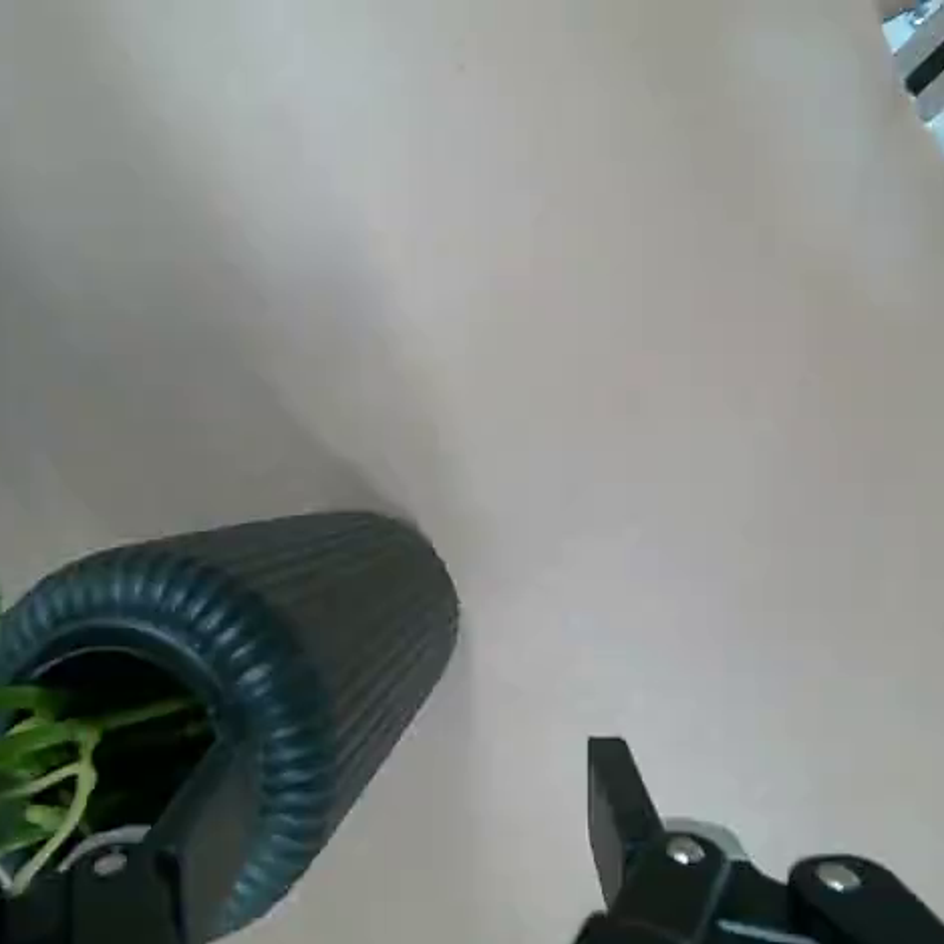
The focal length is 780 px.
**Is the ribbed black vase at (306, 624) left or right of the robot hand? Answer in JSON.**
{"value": "left"}

